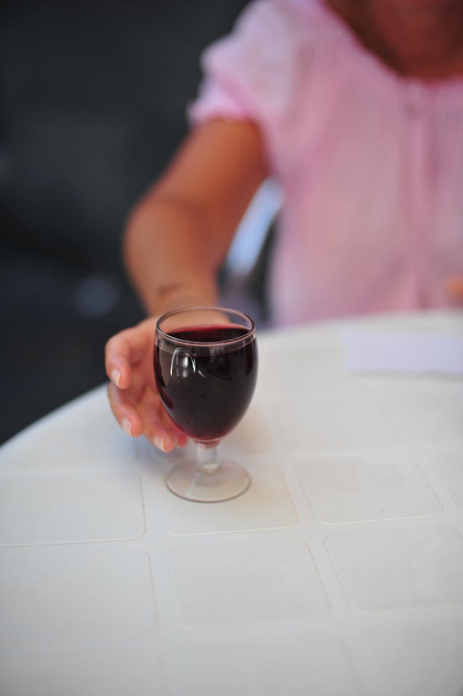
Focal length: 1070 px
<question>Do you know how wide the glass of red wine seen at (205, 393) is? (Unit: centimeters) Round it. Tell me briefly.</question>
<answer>That'd be about 6 cm.</answer>
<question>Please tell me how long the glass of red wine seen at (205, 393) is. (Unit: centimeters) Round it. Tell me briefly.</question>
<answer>Looks like 13 cm.</answer>
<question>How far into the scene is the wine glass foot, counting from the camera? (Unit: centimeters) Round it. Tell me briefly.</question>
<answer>About 72 cm from the camera.</answer>
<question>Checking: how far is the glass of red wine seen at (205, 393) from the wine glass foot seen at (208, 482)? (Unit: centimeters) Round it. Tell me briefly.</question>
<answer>Somewhere around 7 cm.</answer>
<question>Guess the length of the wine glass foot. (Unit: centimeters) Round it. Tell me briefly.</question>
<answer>around 6 cm</answer>
